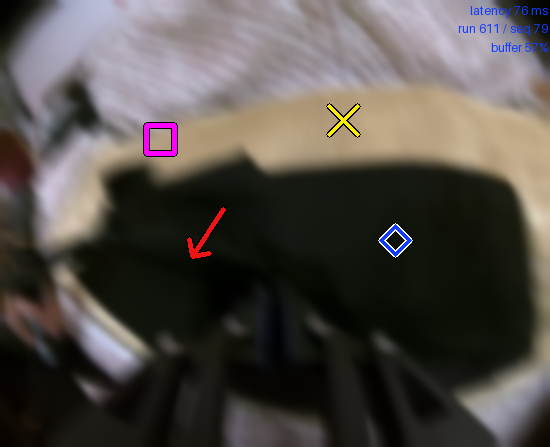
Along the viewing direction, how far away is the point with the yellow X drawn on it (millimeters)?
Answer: I'd estimate 257 millimeters.
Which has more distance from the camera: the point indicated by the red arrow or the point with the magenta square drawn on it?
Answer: That's the point with the magenta square drawn on it.
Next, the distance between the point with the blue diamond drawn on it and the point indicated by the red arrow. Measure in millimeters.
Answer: approx 169 millimeters
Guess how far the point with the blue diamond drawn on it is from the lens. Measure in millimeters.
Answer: Somewhere near 143 millimeters.
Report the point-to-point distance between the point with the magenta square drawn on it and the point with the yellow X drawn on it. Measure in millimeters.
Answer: Around 436 millimeters.
